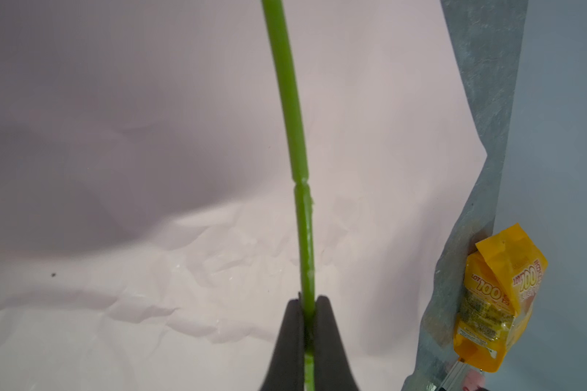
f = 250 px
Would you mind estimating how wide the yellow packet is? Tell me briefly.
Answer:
95 mm, roughly.
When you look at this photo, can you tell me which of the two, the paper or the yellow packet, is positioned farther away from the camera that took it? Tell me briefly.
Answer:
The more distant is the yellow packet.
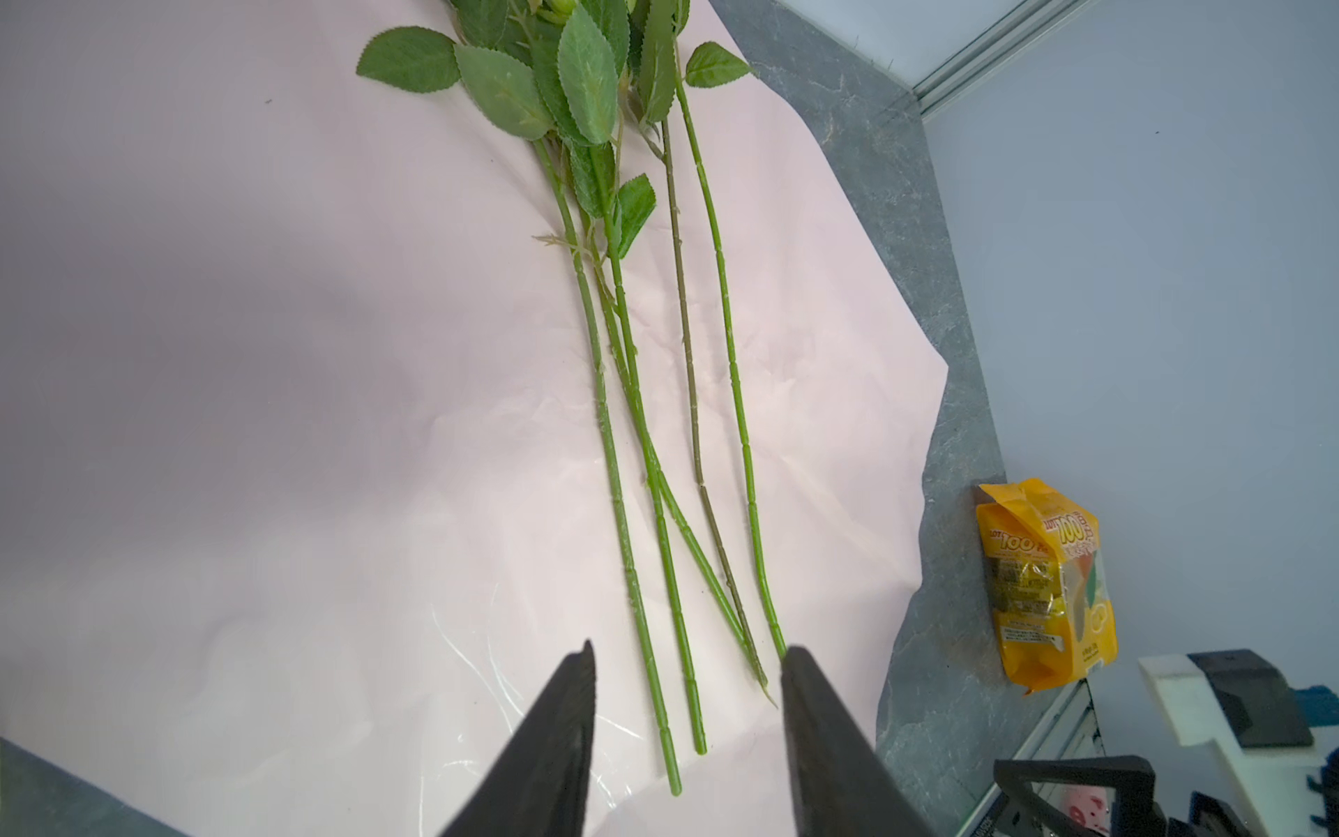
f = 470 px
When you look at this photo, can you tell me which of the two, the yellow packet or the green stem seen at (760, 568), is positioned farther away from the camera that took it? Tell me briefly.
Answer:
The more distant is the yellow packet.
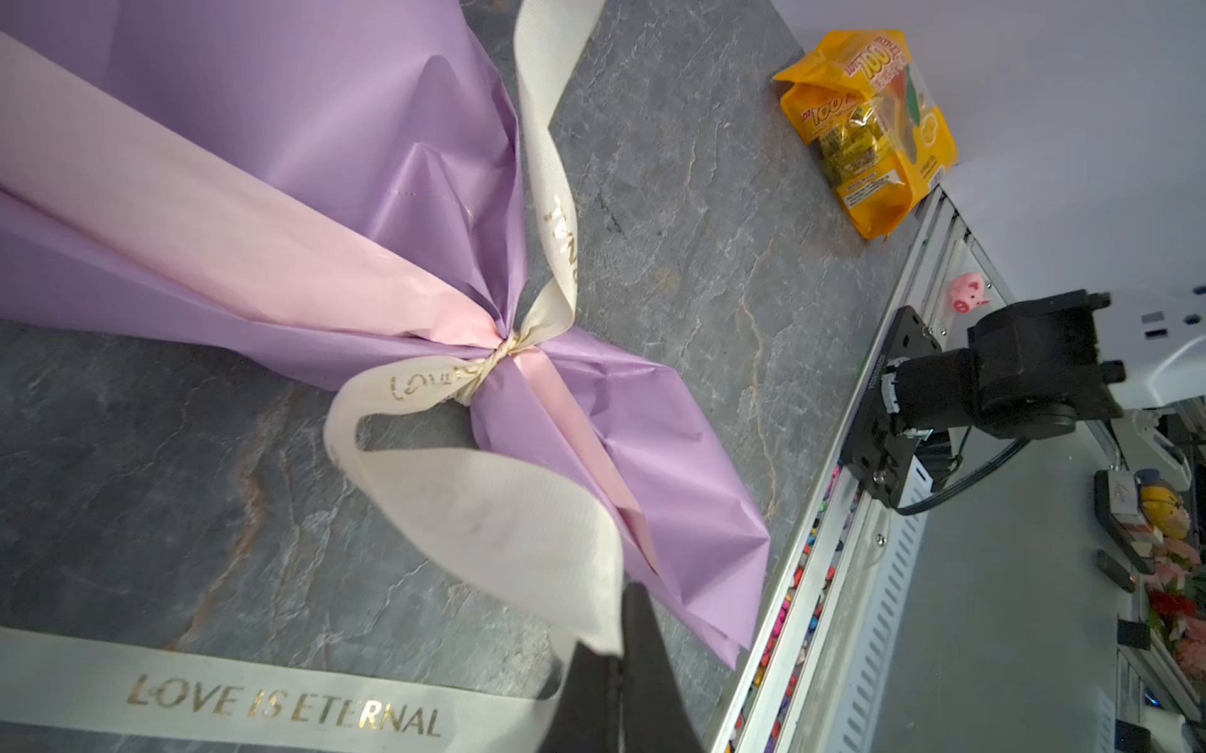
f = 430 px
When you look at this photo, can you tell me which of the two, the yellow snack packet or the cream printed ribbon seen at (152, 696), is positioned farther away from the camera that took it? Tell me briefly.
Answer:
The more distant is the yellow snack packet.
